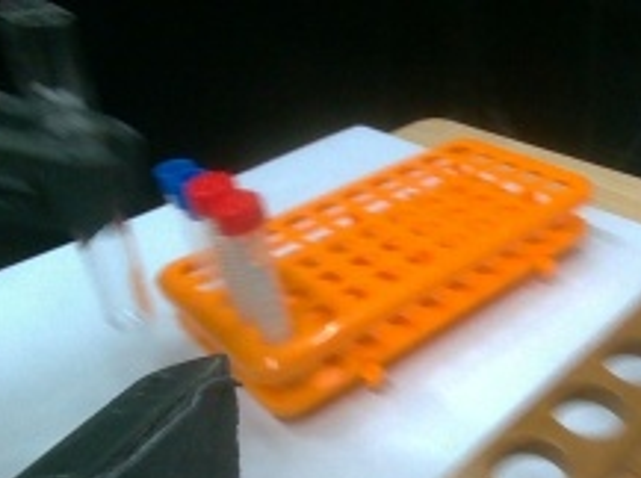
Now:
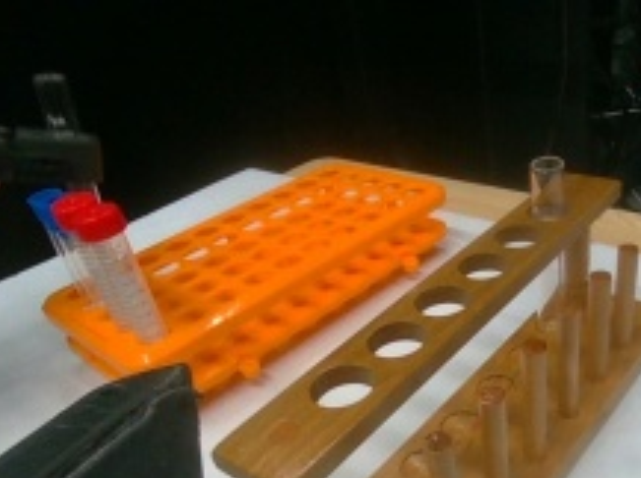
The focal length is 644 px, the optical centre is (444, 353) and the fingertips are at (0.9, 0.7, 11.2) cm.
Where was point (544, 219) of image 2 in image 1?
out of view
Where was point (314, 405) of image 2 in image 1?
out of view
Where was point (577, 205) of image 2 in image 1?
out of view
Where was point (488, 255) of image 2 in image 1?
out of view
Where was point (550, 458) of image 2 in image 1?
out of view
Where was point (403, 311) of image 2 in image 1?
[589, 368]
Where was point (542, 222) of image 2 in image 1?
out of view
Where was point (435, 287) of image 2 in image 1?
[626, 340]
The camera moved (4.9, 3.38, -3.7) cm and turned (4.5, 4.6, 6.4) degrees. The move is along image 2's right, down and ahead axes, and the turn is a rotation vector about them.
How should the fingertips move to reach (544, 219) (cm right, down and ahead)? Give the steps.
Same point in image 1: out of view, so can't triangulate
Depth ≈ 30.3 cm
Right of the camera = (x − centre x) × depth ÷ focal length = (544 − 444) × 30.3 ÷ 644 = 4.7 cm
Down from the camera = (y − centre y) × depth ÷ focal length = (219 − 353) × 30.3 ÷ 644 = -6.3 cm
From the fingertips = (right, down, depth) − fingertips = (4.7, -6.3, 30.3) − (0.9, 0.7, 11.2) = (3.8, -7.0, 19.1) cm
Between the fingers? no
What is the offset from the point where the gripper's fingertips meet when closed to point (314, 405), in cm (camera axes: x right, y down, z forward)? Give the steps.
Same point in image 1: out of view, so can't triangulate
Depth ≈ 21.2 cm
Right of the camera = (x − centre x) × depth ÷ focal length = (314 − 444) × 21.2 ÷ 644 = -4.3 cm
Down from the camera = (y − centre y) × depth ÷ focal length = (405 − 353) × 21.2 ÷ 644 = 1.7 cm
From the fingertips = (right, down, depth) − fingertips = (-4.3, 1.7, 21.2) − (0.9, 0.7, 11.2) = (-5.2, 1.0, 10.0) cm
Between the fingers? no
